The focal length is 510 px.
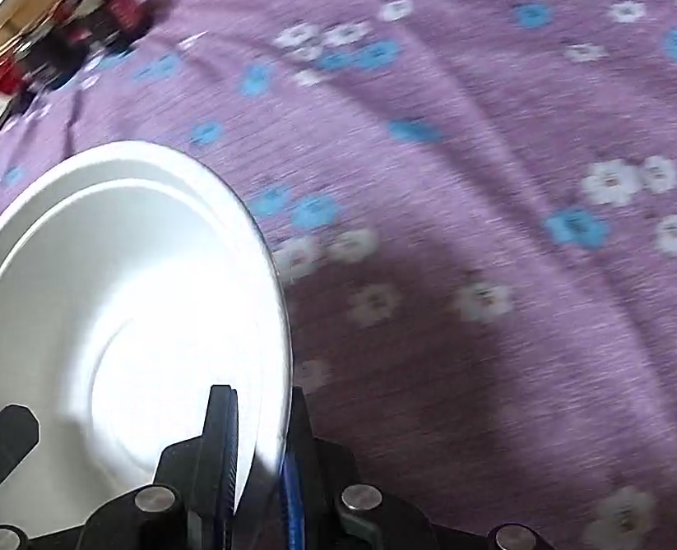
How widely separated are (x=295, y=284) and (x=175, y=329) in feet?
0.22

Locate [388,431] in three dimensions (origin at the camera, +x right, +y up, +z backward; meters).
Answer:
(0.020, -0.057, -0.182)

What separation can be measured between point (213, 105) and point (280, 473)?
0.879ft

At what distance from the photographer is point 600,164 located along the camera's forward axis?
19.8 cm

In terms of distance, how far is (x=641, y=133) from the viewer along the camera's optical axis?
0.20 m

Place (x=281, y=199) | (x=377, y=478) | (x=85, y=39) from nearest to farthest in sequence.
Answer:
1. (x=377, y=478)
2. (x=281, y=199)
3. (x=85, y=39)

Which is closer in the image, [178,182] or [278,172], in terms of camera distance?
[178,182]

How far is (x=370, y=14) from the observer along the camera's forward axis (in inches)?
11.62

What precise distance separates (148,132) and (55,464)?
0.24 meters

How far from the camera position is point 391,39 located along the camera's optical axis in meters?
0.28

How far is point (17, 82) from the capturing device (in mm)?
449

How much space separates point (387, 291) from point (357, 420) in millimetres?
54

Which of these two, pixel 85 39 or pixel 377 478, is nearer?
pixel 377 478

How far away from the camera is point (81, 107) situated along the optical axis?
37.6cm

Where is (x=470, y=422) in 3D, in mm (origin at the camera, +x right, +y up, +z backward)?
(49, -52, -173)

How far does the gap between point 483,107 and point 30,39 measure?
17.13 inches

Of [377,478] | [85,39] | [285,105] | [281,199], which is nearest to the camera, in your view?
[377,478]

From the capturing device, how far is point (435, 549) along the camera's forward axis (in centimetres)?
6.7

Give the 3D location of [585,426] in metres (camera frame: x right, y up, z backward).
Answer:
(0.088, -0.052, -0.158)

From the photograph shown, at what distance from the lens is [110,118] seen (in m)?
0.34

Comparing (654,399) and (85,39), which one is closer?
(654,399)

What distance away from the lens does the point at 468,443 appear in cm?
17.0

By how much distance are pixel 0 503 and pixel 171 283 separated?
10.6cm
